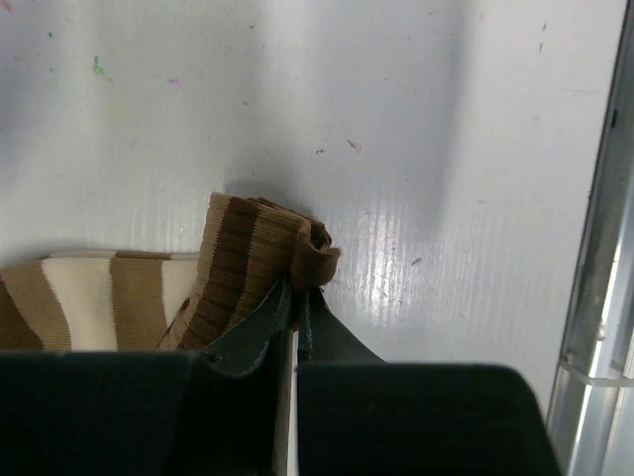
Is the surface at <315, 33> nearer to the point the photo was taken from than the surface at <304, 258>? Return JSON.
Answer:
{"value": false}
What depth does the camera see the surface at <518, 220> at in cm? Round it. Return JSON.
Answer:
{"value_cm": 17}
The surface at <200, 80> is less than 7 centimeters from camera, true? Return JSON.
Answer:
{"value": false}
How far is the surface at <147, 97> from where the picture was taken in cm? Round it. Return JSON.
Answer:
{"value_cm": 16}
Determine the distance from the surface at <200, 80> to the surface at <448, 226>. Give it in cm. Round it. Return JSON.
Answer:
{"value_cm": 12}
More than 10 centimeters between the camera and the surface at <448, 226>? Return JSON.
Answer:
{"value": true}
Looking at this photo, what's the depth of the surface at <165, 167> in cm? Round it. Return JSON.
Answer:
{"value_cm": 16}
